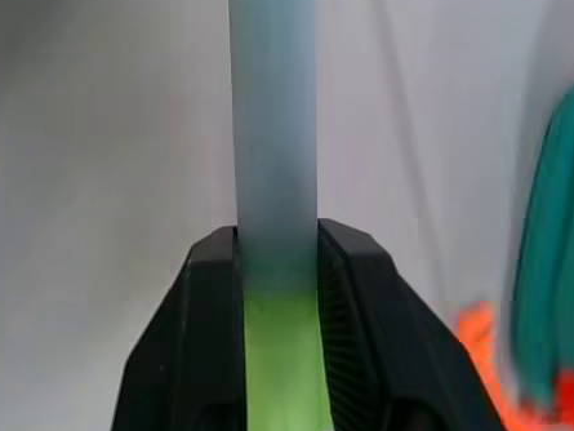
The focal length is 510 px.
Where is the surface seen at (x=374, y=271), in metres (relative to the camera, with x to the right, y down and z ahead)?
(0.012, 0.008, 0.074)

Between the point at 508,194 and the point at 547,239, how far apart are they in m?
0.03

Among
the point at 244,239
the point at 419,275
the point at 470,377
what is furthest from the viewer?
the point at 419,275

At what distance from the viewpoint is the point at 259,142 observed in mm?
83

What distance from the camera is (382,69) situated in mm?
187

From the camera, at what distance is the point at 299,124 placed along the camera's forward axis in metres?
0.08

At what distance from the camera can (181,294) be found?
69mm

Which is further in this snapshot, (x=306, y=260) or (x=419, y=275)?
(x=419, y=275)

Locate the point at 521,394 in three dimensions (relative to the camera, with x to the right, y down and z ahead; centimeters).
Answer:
(11.1, 8.5, 25.4)

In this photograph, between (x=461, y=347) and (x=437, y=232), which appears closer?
(x=461, y=347)

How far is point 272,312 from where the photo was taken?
0.09 m

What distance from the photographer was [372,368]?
6.2 centimetres

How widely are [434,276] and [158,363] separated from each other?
16.0 centimetres

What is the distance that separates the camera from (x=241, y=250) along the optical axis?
8.9cm

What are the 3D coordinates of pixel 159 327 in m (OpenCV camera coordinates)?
(-0.017, 0.015, 0.066)

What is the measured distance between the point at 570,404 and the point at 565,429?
0.01 m

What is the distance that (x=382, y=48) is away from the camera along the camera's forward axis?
0.617 feet

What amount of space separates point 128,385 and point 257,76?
0.05 m

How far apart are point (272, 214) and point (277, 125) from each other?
1.5 cm

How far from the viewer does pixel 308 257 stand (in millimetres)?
90

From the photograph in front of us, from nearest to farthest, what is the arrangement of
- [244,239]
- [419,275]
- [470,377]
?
1. [470,377]
2. [244,239]
3. [419,275]

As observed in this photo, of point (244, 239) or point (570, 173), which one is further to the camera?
point (570, 173)
